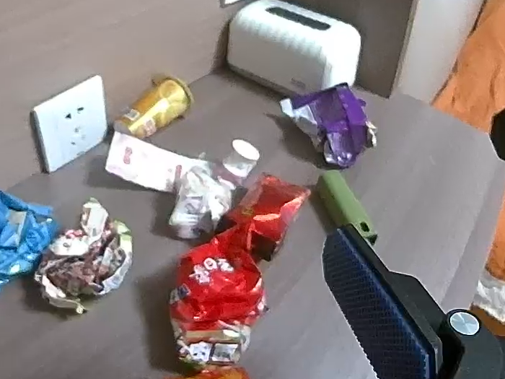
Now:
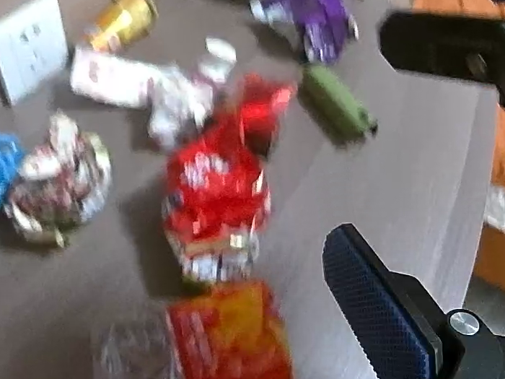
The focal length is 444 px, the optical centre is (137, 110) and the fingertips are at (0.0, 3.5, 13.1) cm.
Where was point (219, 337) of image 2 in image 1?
out of view
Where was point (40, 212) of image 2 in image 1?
[65, 284]
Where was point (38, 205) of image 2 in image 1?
[65, 278]
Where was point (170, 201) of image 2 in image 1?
[178, 292]
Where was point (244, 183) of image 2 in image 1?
[243, 285]
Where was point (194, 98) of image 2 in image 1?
[214, 197]
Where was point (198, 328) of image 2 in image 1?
out of view
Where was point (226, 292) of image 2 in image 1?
[213, 375]
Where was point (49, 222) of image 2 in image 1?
[72, 293]
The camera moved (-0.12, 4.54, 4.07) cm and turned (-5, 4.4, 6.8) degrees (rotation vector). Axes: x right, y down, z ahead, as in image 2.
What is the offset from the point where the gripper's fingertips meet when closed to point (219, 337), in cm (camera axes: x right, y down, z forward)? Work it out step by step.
In image 1: out of view, so can't triangulate
Estimated depth ≈ 20.0 cm
Right of the camera ≈ 4.1 cm
Down from the camera ≈ 11.4 cm
Offset = (right, down, depth) - fingertips = (4.1, 11.4, 20.0) - (0.0, 3.5, 13.1) = (4.1, 7.9, 6.9) cm
Between the fingers? no
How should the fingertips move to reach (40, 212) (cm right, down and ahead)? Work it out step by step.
In image 1: (65, 284)
Lens distortion: too large to triangulate
Estimated depth ≈ 29.0 cm
Right of the camera ≈ -6.6 cm
Down from the camera ≈ 6.9 cm
Offset = (right, down, depth) - fingertips = (-6.6, 6.9, 29.0) - (0.0, 3.5, 13.1) = (-6.6, 3.4, 15.9) cm
Between the fingers? no
